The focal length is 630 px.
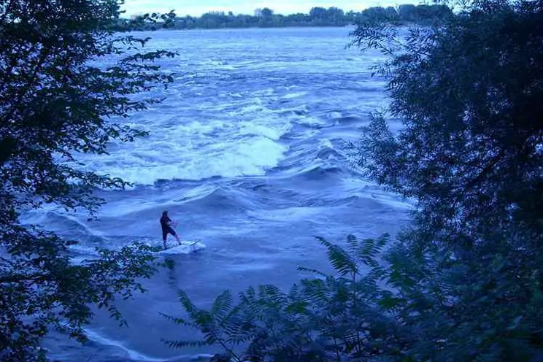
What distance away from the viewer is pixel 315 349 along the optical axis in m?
6.28

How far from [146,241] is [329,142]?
70.4 feet

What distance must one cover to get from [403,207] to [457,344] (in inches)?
965

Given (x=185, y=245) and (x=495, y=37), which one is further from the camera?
(x=185, y=245)

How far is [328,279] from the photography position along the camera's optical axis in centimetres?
795

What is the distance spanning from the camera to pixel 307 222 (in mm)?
27277

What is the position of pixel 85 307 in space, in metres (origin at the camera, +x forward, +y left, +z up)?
(9.12, 2.72, -1.85)

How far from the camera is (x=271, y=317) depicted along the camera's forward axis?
23.2 ft

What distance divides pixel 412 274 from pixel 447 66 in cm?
491

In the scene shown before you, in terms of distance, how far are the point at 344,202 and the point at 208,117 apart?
2799 cm

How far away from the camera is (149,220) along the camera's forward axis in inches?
1105

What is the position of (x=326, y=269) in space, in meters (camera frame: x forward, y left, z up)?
(20.99, -1.84, -2.96)

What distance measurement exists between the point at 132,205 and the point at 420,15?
21.1 meters

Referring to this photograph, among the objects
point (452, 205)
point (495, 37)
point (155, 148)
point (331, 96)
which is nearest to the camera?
point (495, 37)

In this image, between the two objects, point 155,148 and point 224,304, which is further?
point 155,148

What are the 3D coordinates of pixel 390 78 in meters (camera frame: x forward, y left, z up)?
(12.76, -2.41, 2.07)

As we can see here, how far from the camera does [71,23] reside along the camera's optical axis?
8.33m

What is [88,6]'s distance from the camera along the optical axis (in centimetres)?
867

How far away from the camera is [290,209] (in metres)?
29.6

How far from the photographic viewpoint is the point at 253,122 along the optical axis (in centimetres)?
5235

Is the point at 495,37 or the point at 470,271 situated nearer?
the point at 470,271

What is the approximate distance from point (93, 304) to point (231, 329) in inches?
437

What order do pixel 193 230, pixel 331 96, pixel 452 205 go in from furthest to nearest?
1. pixel 331 96
2. pixel 193 230
3. pixel 452 205
